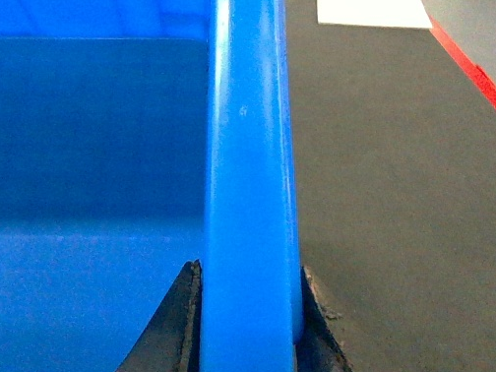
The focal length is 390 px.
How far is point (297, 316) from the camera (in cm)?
7.8
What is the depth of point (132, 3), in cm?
25.5
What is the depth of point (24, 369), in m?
0.208
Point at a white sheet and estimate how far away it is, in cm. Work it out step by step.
Pixel: (372, 10)
Opposite edges: (317, 7), (426, 13)
Size in pixels = √((426 - 317)² + (13 - 7)²) = 109 px
Actual size ≈ 22.8 cm
Distance from the camera = focal length · actual size / size in pixels = 390 · 22.8 / 109 = 81.6 cm
